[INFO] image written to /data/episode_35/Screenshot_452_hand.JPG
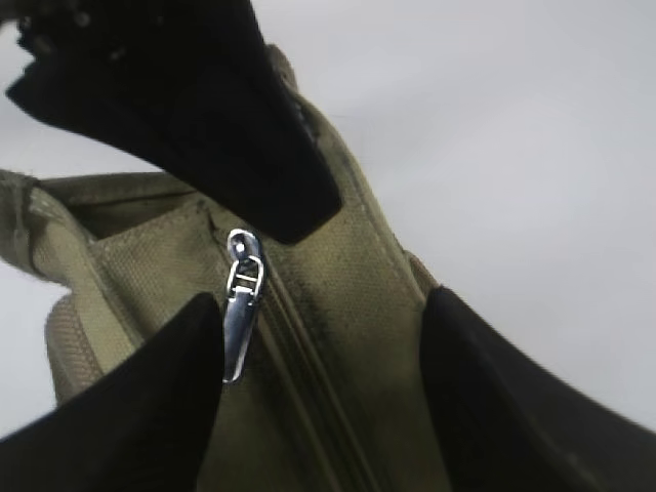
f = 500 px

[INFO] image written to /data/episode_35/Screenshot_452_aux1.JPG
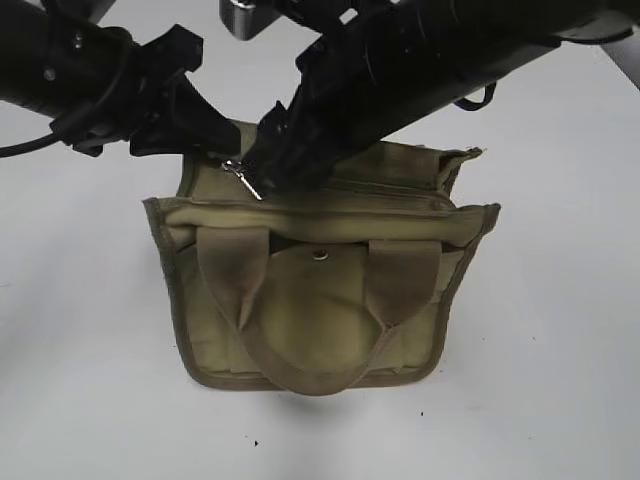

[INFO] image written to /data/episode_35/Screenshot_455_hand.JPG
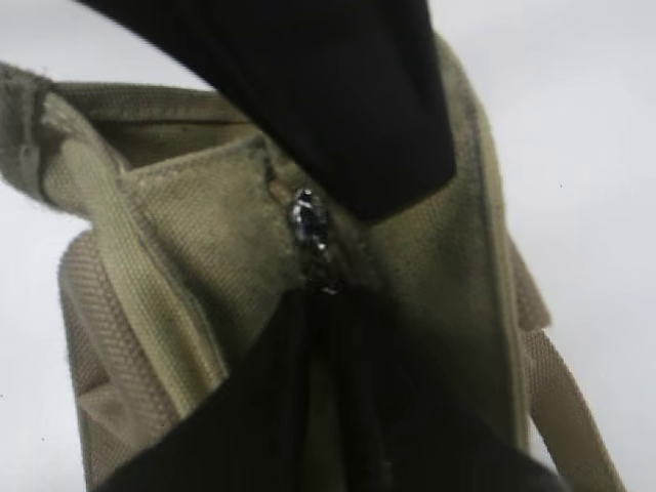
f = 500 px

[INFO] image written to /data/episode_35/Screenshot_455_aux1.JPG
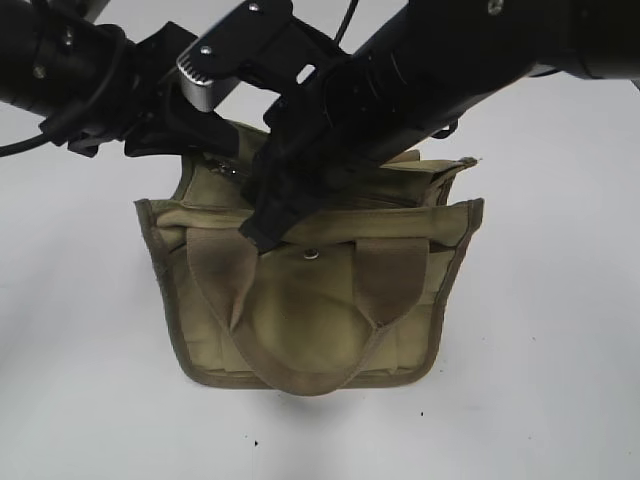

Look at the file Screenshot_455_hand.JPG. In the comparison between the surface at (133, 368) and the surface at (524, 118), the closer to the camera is the surface at (133, 368).
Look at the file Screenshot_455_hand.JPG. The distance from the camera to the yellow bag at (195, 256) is 114 mm.
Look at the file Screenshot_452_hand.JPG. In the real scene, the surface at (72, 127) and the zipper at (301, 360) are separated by 83 mm, point to point.
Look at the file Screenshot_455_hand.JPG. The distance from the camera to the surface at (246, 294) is 119 mm.
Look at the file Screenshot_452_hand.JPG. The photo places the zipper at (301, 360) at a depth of 142 mm.
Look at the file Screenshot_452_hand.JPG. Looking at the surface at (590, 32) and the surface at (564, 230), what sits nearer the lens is the surface at (564, 230).
